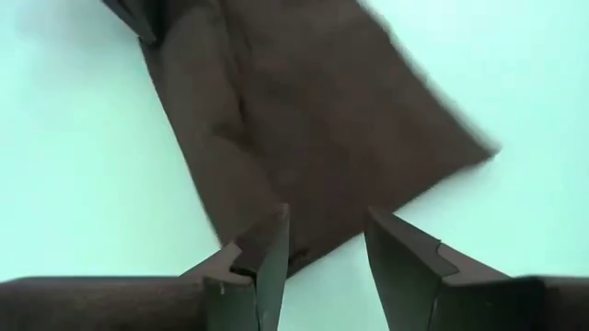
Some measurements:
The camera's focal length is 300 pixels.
depth from camera for pixel (375, 306)
(in m) Roughly is fine. 0.16
how far away is pixel (458, 46) from the camera in this shot
(in m) Roughly is fine. 0.19
Checking: how far is pixel (565, 147) from my camera right now, in m? Roughly is fine. 0.17
Camera distance of pixel (537, 115), in m? Roughly is fine. 0.17
What is the distance between the camera and pixel (443, 101), in m? Roughly is fine. 0.18
